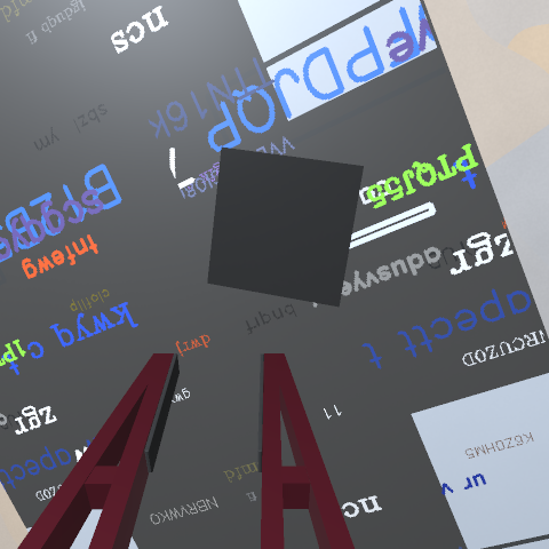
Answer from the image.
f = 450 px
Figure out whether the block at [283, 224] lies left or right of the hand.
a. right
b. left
a. right
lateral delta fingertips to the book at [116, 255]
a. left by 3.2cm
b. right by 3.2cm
a. left by 3.2cm
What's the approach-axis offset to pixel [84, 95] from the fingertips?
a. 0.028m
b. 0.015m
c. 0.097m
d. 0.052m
d. 0.052m
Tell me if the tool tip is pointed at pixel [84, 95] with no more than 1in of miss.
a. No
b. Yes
a. No
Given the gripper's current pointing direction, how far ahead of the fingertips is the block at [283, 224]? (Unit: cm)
0.8cm
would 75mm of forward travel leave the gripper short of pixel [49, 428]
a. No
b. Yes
a. No
